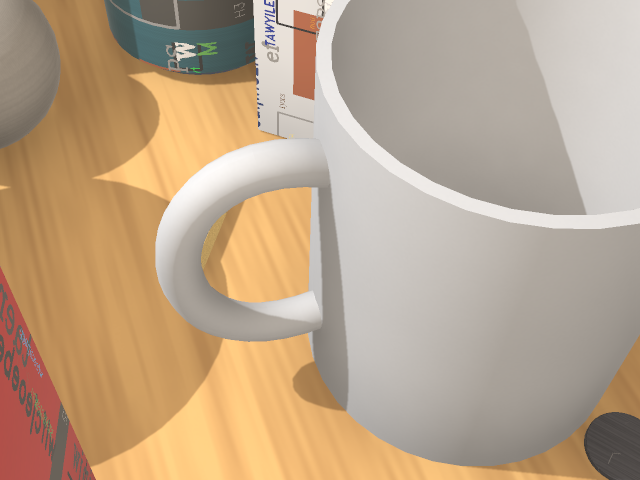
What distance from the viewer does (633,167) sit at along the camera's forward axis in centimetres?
21.2

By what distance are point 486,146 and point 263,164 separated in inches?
3.83

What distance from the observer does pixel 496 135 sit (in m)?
0.238

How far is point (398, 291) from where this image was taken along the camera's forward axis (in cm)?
17.0

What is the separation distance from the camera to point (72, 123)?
0.945 ft

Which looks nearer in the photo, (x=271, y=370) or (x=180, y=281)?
(x=180, y=281)

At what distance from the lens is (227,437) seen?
219 millimetres

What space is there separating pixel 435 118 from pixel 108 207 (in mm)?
105

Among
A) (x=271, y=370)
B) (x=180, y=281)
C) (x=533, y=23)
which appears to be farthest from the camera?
(x=271, y=370)

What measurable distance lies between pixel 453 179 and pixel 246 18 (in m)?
0.091

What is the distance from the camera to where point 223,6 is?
0.909ft

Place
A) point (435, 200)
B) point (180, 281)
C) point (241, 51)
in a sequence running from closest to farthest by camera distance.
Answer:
point (435, 200), point (180, 281), point (241, 51)

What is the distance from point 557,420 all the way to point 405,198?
8.5 centimetres

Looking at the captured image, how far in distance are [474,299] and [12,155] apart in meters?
0.179

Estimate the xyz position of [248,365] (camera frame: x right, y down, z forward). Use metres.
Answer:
(-0.020, 0.034, 0.232)

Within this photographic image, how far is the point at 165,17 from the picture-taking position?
0.916ft

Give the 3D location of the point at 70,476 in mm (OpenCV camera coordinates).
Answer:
(-54, 51, 183)

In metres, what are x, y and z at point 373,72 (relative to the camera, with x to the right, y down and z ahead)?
(0.013, -0.041, 0.206)

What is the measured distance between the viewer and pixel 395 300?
0.173m

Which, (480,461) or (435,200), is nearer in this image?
(435,200)

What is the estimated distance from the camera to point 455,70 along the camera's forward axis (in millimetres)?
220

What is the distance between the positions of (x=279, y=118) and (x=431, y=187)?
0.141 metres

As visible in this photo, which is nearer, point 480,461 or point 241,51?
point 480,461
